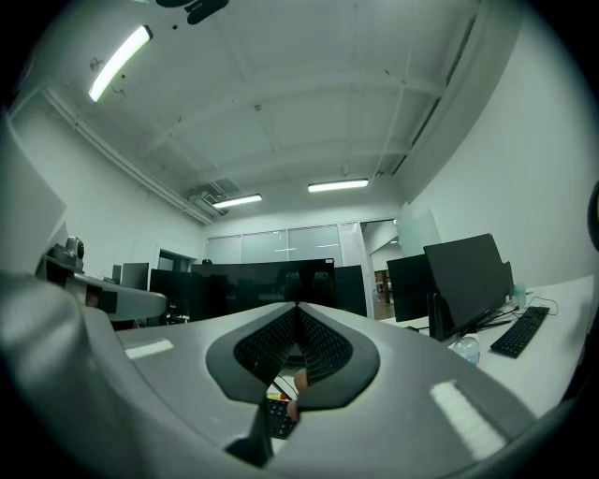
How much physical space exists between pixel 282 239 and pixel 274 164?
5.386 ft

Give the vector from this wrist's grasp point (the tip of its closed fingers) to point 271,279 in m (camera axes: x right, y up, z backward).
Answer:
(-0.091, -0.100, -0.359)

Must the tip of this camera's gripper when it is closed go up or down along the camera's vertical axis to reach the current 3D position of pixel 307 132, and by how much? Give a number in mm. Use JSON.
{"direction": "up", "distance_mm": 1897}

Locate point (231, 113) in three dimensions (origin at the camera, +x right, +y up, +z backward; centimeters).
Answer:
(-107.9, 190.0, -167.7)

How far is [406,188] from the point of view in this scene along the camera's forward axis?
276.3cm

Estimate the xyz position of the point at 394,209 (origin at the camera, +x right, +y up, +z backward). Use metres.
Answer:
(2.238, 0.611, -2.979)

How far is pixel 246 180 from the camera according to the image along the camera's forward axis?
3.283 metres

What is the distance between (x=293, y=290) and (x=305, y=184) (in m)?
3.405

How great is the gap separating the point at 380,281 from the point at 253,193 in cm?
408.8

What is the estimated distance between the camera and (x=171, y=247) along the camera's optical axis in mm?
2592

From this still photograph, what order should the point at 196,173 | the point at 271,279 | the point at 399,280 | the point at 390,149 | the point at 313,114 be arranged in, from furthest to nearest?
1. the point at 196,173
2. the point at 390,149
3. the point at 313,114
4. the point at 399,280
5. the point at 271,279

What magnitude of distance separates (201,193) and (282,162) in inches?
81.33

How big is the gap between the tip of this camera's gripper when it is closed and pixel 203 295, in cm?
57.3

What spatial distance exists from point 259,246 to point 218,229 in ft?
4.564

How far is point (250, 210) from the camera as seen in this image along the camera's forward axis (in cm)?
356.0

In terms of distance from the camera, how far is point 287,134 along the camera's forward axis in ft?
7.309

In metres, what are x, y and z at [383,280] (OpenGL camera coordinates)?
(2.117, -1.167, -3.224)

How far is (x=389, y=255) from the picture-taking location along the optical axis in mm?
3085

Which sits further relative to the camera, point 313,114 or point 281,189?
point 281,189

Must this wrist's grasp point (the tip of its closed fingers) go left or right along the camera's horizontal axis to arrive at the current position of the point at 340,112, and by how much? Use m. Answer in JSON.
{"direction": "right", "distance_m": 0.654}

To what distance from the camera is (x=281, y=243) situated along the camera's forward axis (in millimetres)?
3161

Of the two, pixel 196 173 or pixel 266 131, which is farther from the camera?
pixel 196 173

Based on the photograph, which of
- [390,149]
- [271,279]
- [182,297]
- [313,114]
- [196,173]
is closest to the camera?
[271,279]

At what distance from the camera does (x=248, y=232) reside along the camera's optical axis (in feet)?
11.057

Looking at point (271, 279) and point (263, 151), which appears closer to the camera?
point (271, 279)

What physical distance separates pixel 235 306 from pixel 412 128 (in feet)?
11.947

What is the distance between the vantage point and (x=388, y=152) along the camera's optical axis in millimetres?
2355
